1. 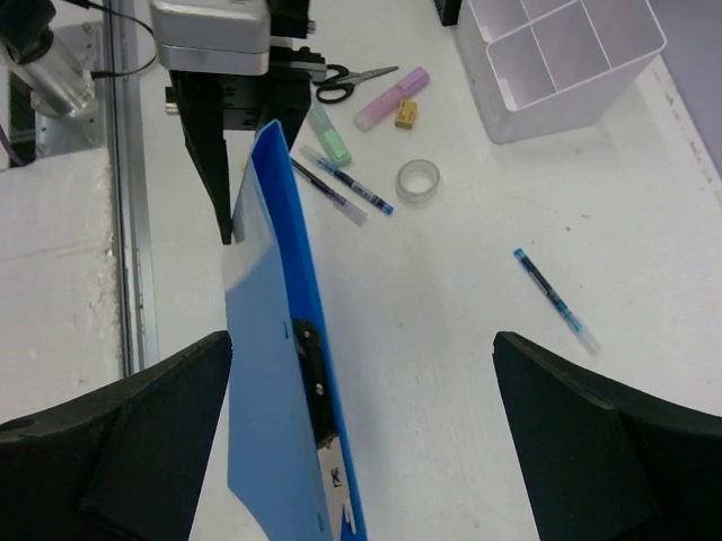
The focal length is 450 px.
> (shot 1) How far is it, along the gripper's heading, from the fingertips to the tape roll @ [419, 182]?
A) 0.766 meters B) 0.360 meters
B
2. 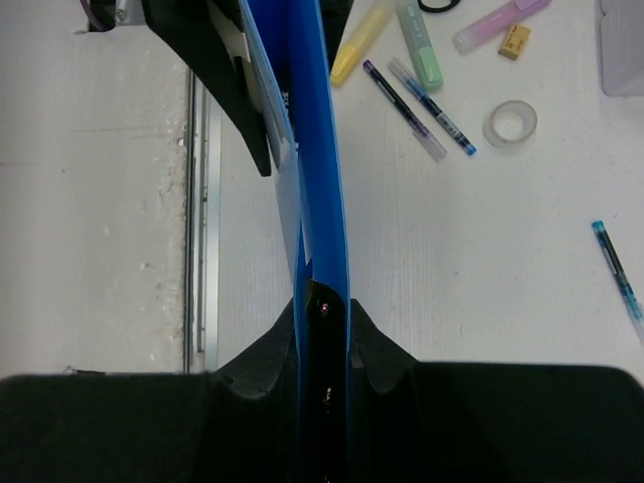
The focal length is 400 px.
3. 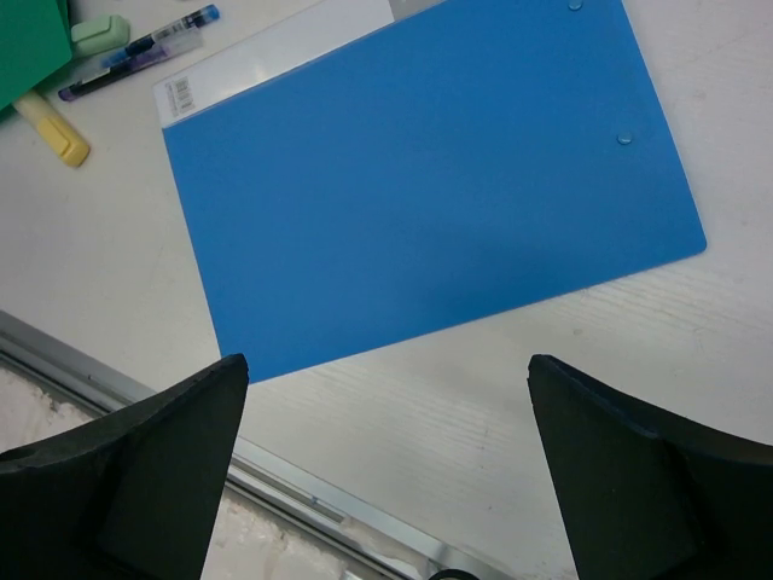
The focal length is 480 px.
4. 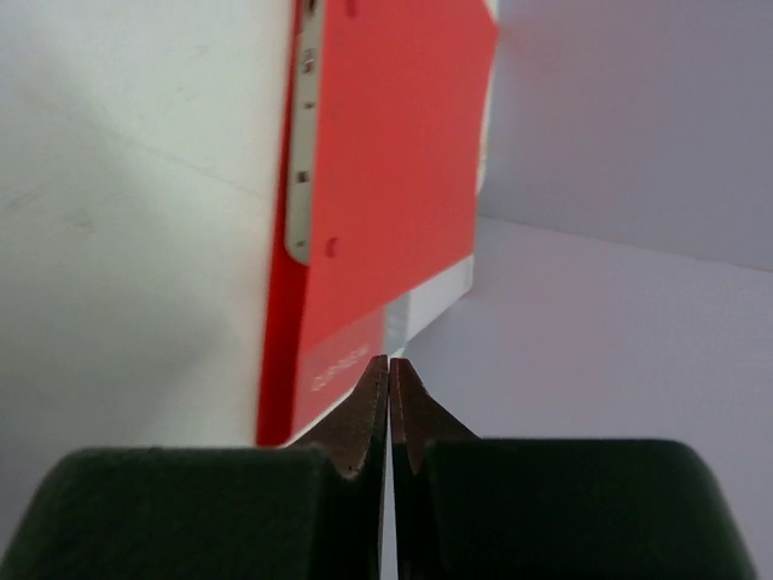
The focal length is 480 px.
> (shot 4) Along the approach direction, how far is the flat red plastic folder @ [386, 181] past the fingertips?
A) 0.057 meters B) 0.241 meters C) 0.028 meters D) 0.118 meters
D
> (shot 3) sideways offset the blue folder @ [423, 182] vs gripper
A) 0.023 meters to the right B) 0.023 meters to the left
A
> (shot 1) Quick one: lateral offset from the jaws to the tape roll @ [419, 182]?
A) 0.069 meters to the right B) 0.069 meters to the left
A
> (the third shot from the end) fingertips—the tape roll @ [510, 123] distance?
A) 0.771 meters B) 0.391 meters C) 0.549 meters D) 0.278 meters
B
